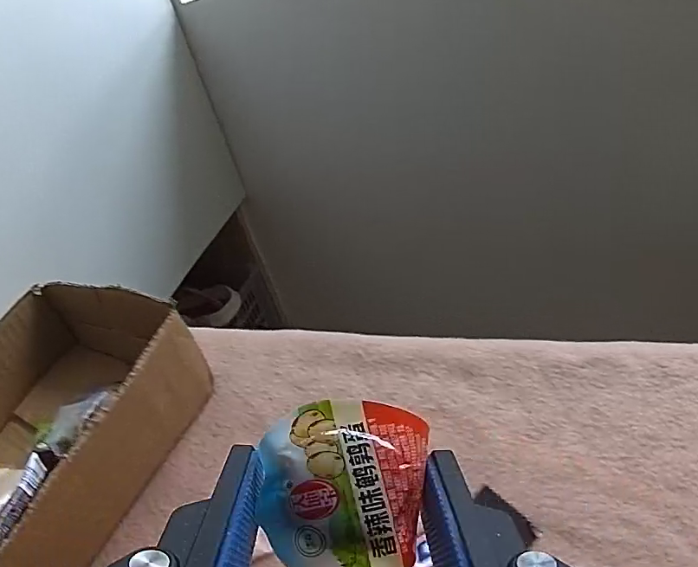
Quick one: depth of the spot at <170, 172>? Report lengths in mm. Roughly 644 millimetres.
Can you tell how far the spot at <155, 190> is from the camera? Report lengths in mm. 619 millimetres.
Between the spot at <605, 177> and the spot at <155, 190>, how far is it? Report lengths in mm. Roughly 563 millimetres.
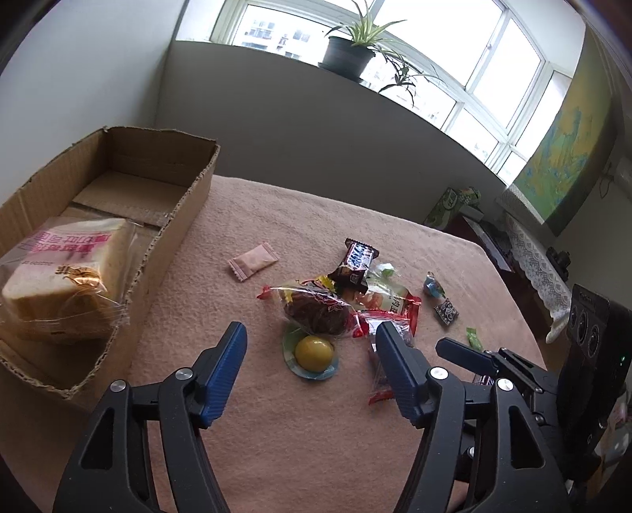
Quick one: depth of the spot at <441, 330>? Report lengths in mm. Roughly 243 millimetres.
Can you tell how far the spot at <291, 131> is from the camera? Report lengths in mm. 637 millimetres.
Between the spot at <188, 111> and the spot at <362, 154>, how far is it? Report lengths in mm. Roughly 557 millimetres.
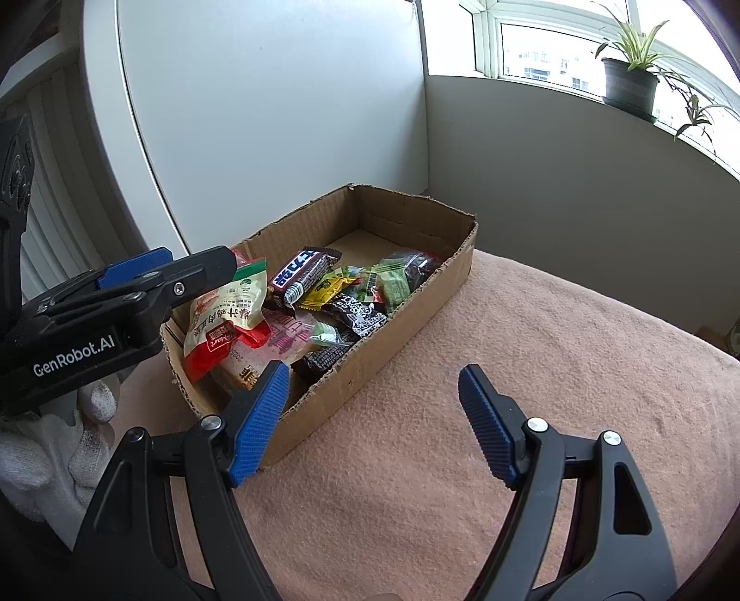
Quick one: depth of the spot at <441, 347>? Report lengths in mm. Roughly 214 millimetres.
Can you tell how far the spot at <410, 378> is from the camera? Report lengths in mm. 198 millimetres.
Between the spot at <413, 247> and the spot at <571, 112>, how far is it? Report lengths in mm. Roughly 505 millimetres.
